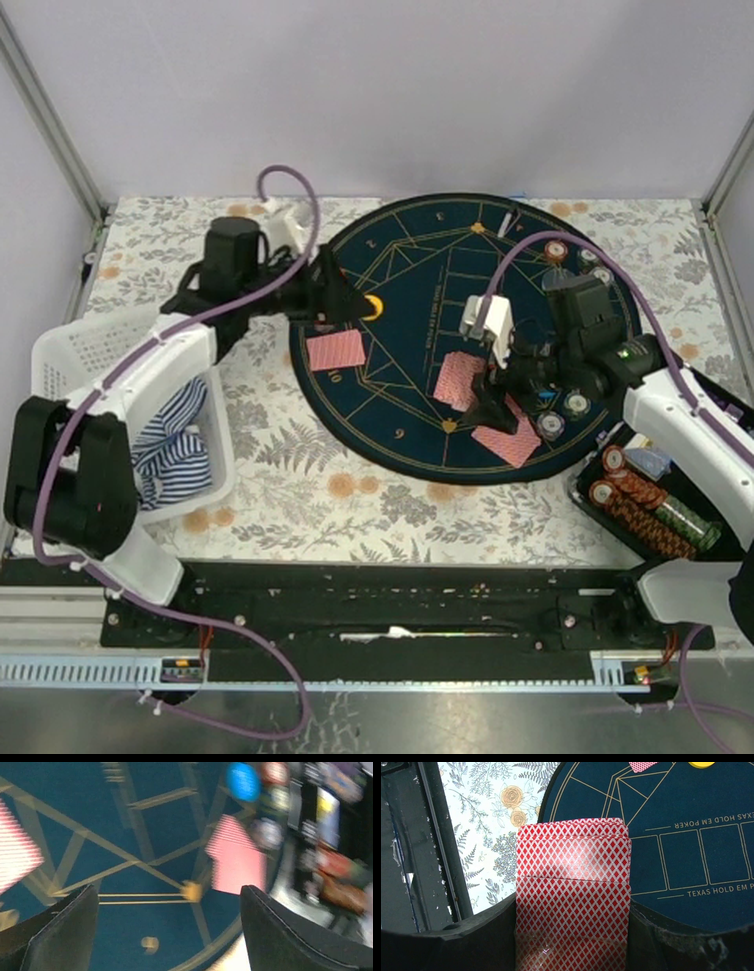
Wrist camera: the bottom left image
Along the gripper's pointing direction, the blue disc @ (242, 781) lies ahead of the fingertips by 11 inches.
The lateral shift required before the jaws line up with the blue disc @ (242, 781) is 4 inches to the right.
